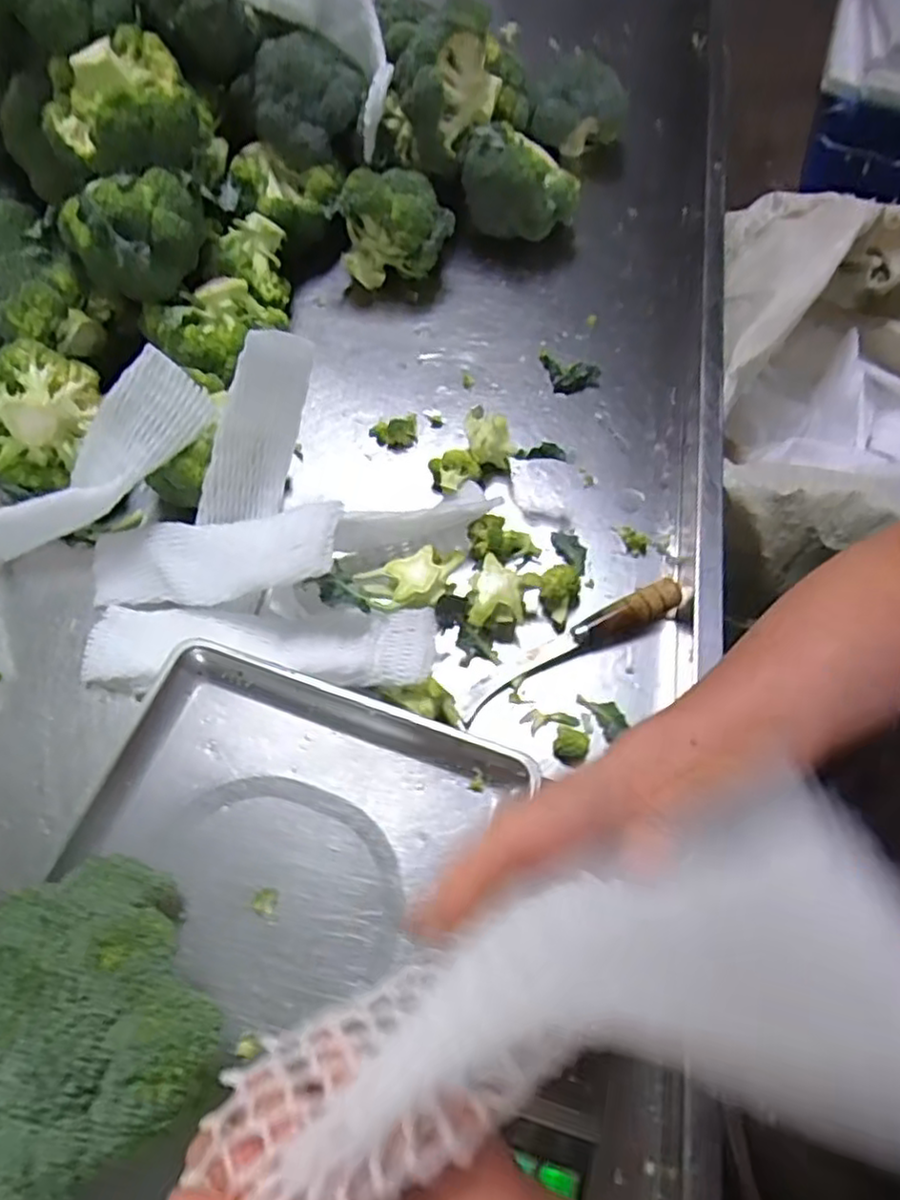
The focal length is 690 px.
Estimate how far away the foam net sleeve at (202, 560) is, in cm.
54.7
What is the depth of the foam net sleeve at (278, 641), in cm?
53.8
